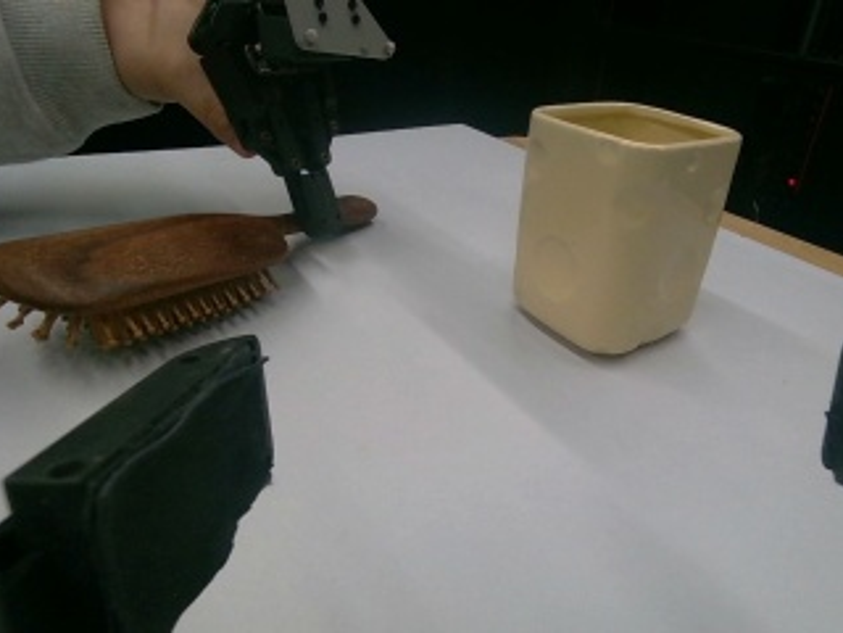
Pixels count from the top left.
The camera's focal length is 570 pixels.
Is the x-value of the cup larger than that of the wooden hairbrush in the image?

yes

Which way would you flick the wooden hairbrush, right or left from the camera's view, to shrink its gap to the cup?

right

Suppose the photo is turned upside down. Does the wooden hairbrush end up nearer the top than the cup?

yes

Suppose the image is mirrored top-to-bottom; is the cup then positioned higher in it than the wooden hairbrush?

no

